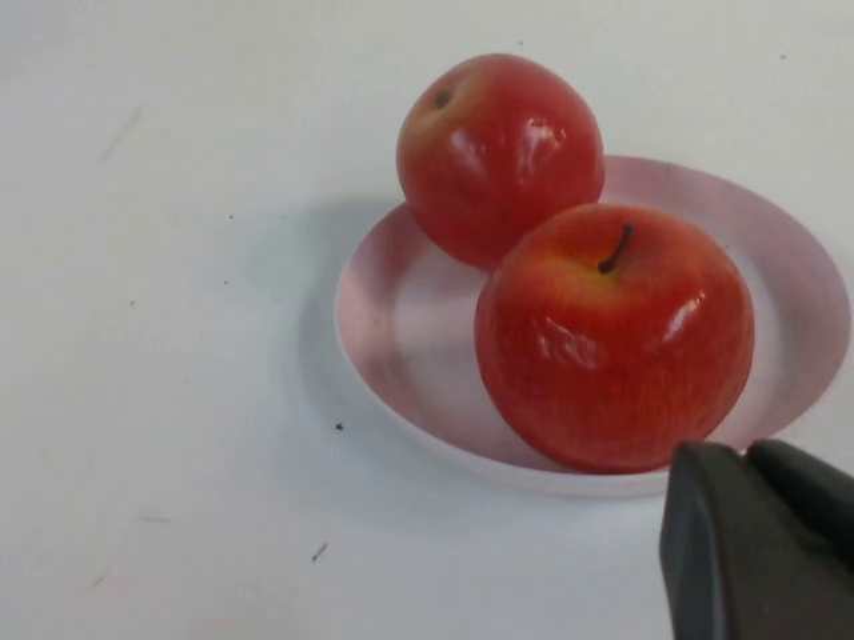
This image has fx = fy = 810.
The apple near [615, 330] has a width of 8.3 centimetres.
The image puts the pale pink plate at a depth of 32.6 centimetres.
